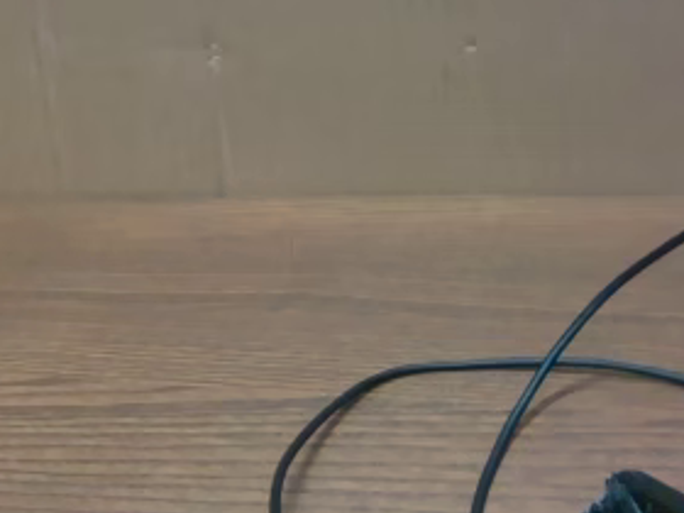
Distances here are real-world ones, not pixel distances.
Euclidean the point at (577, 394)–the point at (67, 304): 30.9 cm
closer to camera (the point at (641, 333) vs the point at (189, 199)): the point at (641, 333)
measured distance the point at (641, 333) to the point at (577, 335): 3.3 cm
